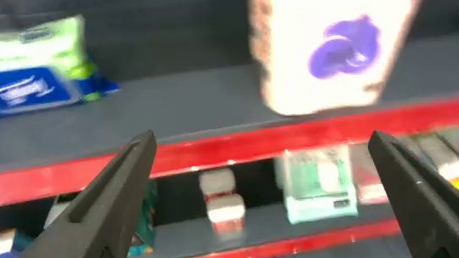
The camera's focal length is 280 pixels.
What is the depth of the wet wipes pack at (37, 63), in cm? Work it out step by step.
Real span: about 9.9 cm
Edge pixels: (31, 28), (46, 108)
Apparent span = sqrt((46 - 31)^2 + (108 - 28)^2) = 81 px
Depth = focal length * real span / apparent span = 280 * 9.9 / 81 = 34.2 cm
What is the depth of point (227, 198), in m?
0.659
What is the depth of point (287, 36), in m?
0.262
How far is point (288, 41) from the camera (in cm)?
26.7
